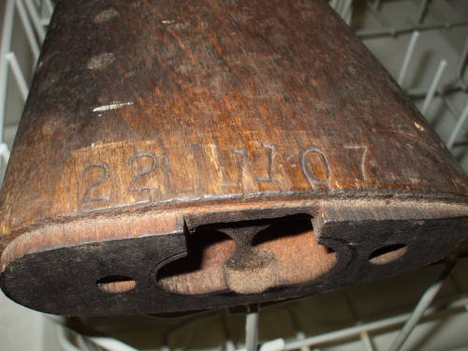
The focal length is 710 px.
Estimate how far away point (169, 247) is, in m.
0.167
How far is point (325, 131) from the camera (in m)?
0.171
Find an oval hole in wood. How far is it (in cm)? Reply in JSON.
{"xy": [223, 247], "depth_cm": 21.1}
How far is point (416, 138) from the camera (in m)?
0.179
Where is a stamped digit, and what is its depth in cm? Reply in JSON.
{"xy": [142, 170], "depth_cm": 16.2}
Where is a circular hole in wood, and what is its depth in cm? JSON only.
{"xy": [116, 284], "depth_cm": 18.8}
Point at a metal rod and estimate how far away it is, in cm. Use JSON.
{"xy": [408, 57], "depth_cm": 28.5}
